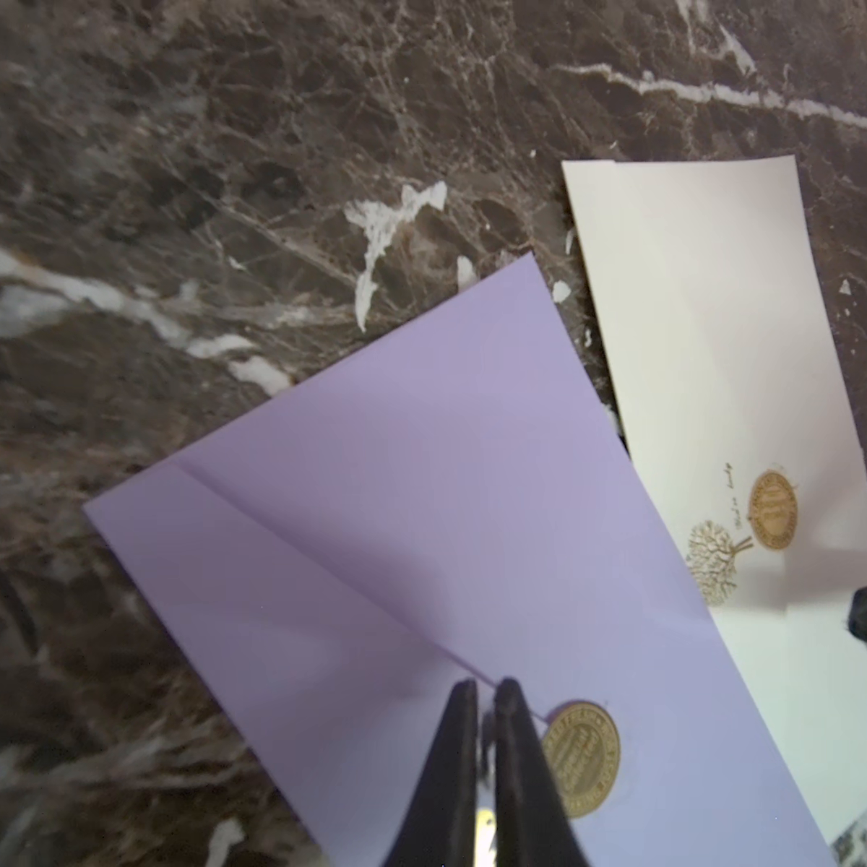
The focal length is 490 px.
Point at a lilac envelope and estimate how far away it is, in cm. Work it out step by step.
Location: (447, 488)
Endpoints: (266, 769), (682, 560)
Span in pixels = sqrt((682 - 266)^2 + (769 - 560)^2) = 466 px
True span: about 11.5 cm
Distance from the camera = focal length * true span / span in pixels = 490 * 11.5 / 466 = 12.1 cm
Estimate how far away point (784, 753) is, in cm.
15.9
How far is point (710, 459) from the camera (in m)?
0.154
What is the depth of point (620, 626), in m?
0.134
